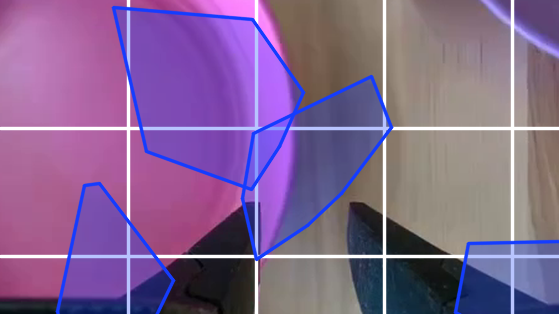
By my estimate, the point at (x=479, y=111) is 15.0 cm from the camera.
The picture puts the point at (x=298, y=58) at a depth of 16.1 cm.
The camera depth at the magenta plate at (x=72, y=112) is 17.4 cm.
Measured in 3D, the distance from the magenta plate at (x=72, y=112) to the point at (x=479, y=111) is 16.7 cm.
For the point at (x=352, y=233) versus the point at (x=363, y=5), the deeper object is the point at (x=363, y=5).
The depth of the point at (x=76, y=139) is 17.4 cm.
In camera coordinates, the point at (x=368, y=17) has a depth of 15.5 cm.
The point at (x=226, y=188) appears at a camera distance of 16.5 cm.
